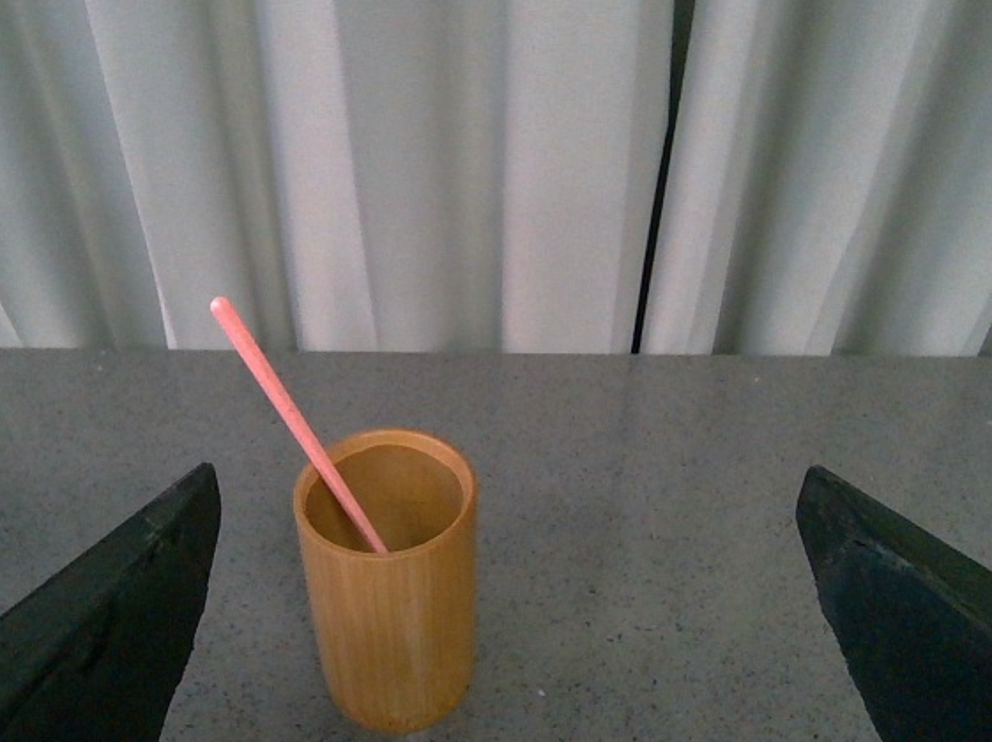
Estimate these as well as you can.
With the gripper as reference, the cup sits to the left.
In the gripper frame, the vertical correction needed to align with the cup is 7.1 inches down.
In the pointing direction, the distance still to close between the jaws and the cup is 4.6 inches.
